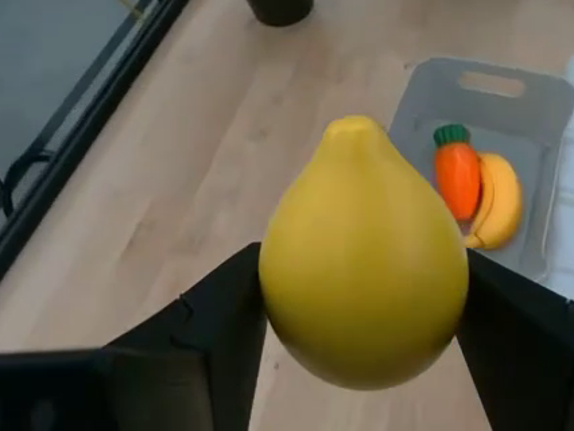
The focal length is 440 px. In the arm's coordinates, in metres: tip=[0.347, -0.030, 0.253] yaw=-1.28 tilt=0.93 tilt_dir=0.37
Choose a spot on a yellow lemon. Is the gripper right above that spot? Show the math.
Yellow lemon: at (363, 256)
Where the gripper would land: (365, 268)
Gap right in the image: about 0.000 m
Gap up in the image: about -0.014 m, ignoring height (the point only appears above the landing spot because of the viewpoint)
Image right, in the arm's axes = (cos(yaw), sin(yaw)) = (cos(-1.28), sin(-1.28)) = (0.287, -0.958)
Image up, in the arm's axes = (-sin(yaw), cos(yaw)) = (0.958, 0.287)
Move = gap right * image right + gap up * image up = 0.000 * (0.287, -0.958) + (-0.014) * (0.958, 0.287) = (-0.013, -0.004) m
New position = tip + move = (0.347, -0.030) + (-0.013, -0.004) = (0.334, -0.034) m
Length of the move = sqrt((-0.013)^2 + (-0.004)^2) = 0.014 m
Lined up (within 0.02 m)? 0.014 < 0.02, so yes
